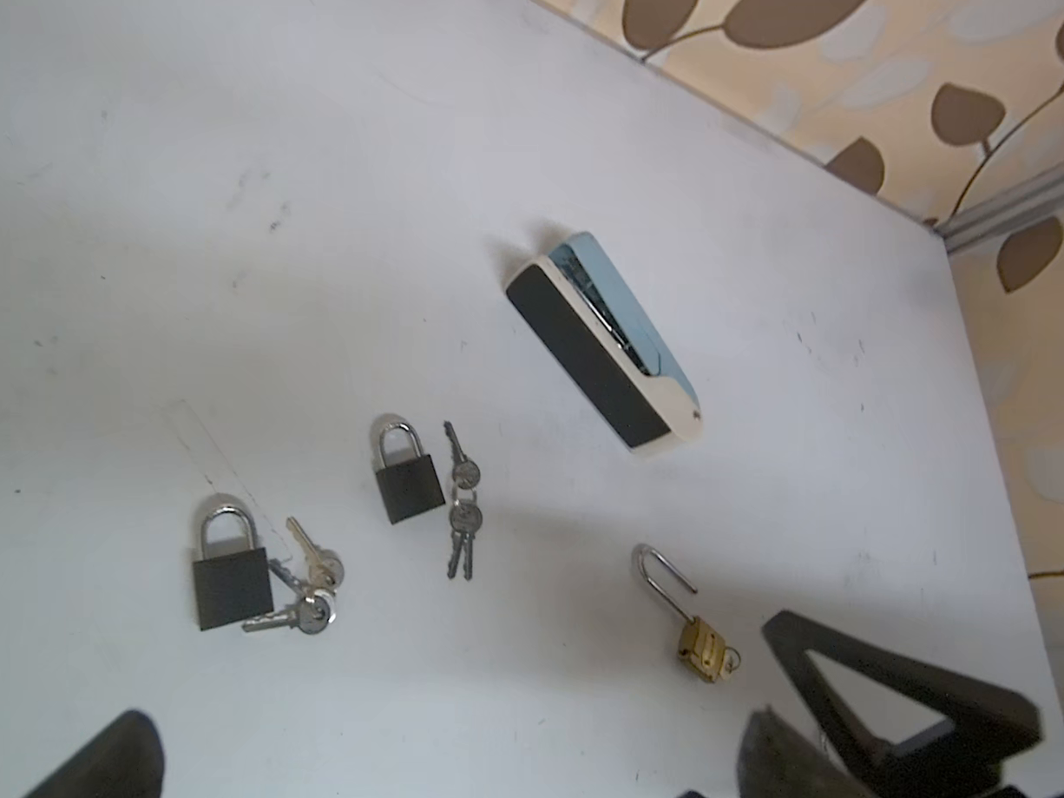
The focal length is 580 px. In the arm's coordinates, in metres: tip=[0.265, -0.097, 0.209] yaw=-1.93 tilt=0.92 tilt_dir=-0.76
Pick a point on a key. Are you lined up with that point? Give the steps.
Key: at (463, 475)
Spot straight below the gripper: (242, 687)
Error right in the image: about 0.110 m
Error up in the image: about 0.102 m
Image right, in the arm's axes = (cos(yaw), sin(yaw)) = (cos(-1.93), sin(-1.93)) = (-0.352, -0.936)
Image up, in the arm's axes = (-sin(yaw), cos(yaw)) = (0.936, -0.352)
Move = error right * image right + error up * image up = 0.110 * (-0.352, -0.936) + 0.102 * (0.936, -0.352) = (0.057, -0.139) m
New position = tip + move = (0.265, -0.097) + (0.057, -0.139) = (0.322, -0.236) m
Length of the move = sqrt(0.057^2 + (-0.139)^2) = 0.150 m
Lined up (within 0.02 m)? 0.150 >= 0.02, so no
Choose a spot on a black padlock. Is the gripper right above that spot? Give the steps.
Black padlock: at (232, 580)
Spot straight below the gripper: (242, 687)
Error right in the image: about -0.012 m
Error up in the image: about 0.043 m
Image right, in the arm's axes = (cos(yaw), sin(yaw)) = (cos(-1.93), sin(-1.93)) = (-0.352, -0.936)
Image up, in the arm's axes = (-sin(yaw), cos(yaw)) = (0.936, -0.352)
Move = error right * image right + error up * image up = -0.012 * (-0.352, -0.936) + 0.043 * (0.936, -0.352) = (0.044, -0.004) m
New position = tip + move = (0.265, -0.097) + (0.044, -0.004) = (0.309, -0.101) m
Length of the move = sqrt(0.044^2 + (-0.004)^2) = 0.044 m
Lined up (within 0.02 m)? 0.044 >= 0.02, so no
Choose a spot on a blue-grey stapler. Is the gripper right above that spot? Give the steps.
Blue-grey stapler: at (573, 298)
Spot straight below the gripper: (242, 687)
Error right in the image: about 0.166 m
Error up in the image: about 0.204 m
Image right, in the arm's axes = (cos(yaw), sin(yaw)) = (cos(-1.93), sin(-1.93)) = (-0.352, -0.936)
Image up, in the arm's axes = (-sin(yaw), cos(yaw)) = (0.936, -0.352)
Move = error right * image right + error up * image up = 0.166 * (-0.352, -0.936) + 0.204 * (0.936, -0.352) = (0.133, -0.227) m
New position = tip + move = (0.265, -0.097) + (0.133, -0.227) = (0.398, -0.324) m
Length of the move = sqrt(0.133^2 + (-0.227)^2) = 0.263 m
Lined up (within 0.02 m)? 0.263 >= 0.02, so no
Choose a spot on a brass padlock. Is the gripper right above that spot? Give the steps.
Brass padlock: at (706, 652)
Spot straight below the gripper: (242, 687)
Error right in the image: about 0.278 m
Error up in the image: about 0.009 m
Image right, in the arm's axes = (cos(yaw), sin(yaw)) = (cos(-1.93), sin(-1.93)) = (-0.352, -0.936)
Image up, in the arm's axes = (-sin(yaw), cos(yaw)) = (0.936, -0.352)
Move = error right * image right + error up * image up = 0.278 * (-0.352, -0.936) + 0.009 * (0.936, -0.352) = (-0.089, -0.263) m
New position = tip + move = (0.265, -0.097) + (-0.089, -0.263) = (0.176, -0.360) m
Length of the move = sqrt((-0.089)^2 + (-0.263)^2) = 0.278 m
Lined up (within 0.02 m)? 0.278 >= 0.02, so no
